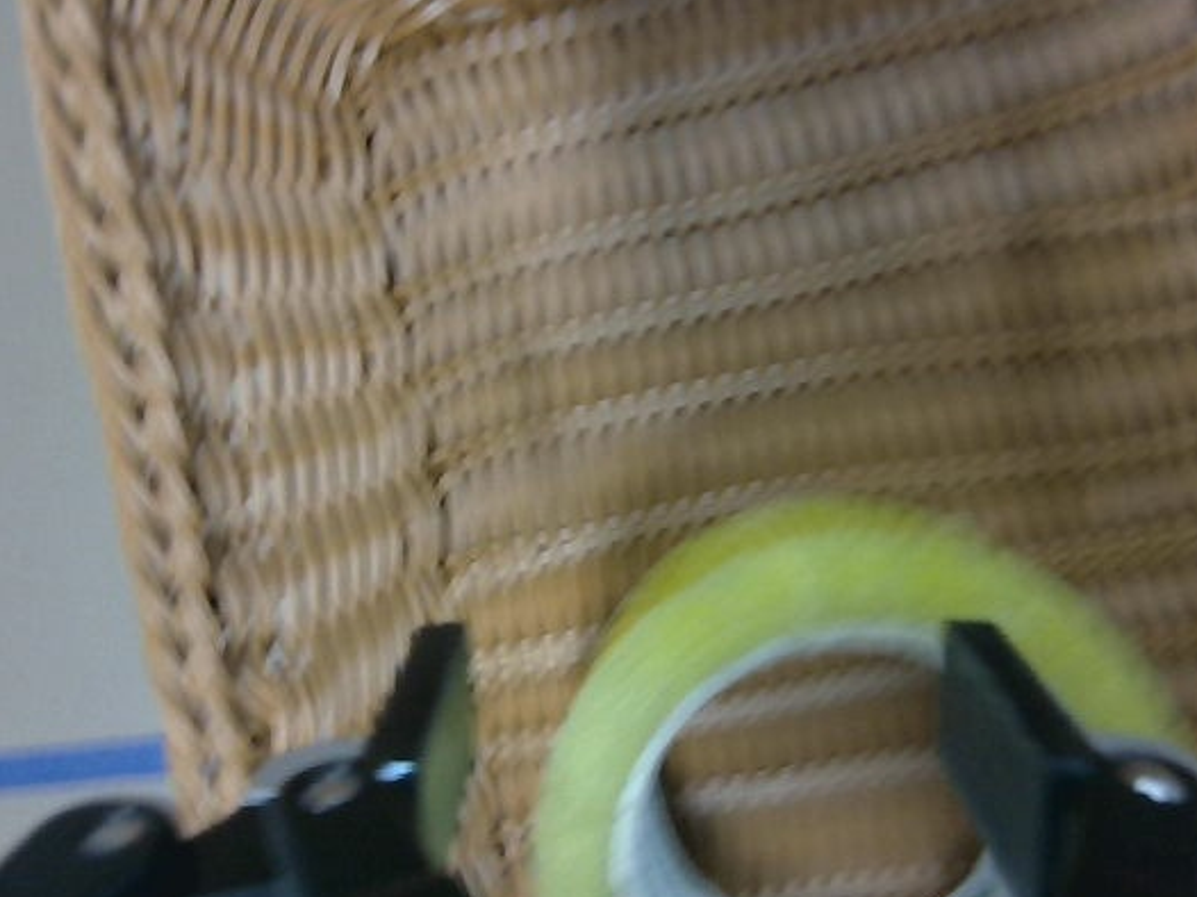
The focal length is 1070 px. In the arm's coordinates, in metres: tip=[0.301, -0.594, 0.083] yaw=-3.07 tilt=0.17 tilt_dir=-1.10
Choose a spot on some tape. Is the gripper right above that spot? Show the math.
Tape: at (795, 579)
Going straight down, the gripper lands at: (708, 662)
Error right in the picture ≈ 0.014 m
Error up in the picture ≈ 0.013 m
Picture right, in the arm's axes = (cos(yaw), sin(yaw)) = (cos(-3.07), sin(-3.07)) = (-0.997, -0.072)
Picture up, in the arm's axes = (-sin(yaw), cos(yaw)) = (0.072, -0.997)
Move = error right · picture right + error up · picture up = 0.014 · (-0.997, -0.072) + 0.013 · (0.072, -0.997) = (-0.013, -0.014) m
New position = tip + move = (0.301, -0.594) + (-0.013, -0.014) = (0.288, -0.608) m
Length of the move = √((-0.013)² + (-0.014)²) = 0.019 m
Lined up (within 0.02 m)? 0.019 < 0.02, so yes
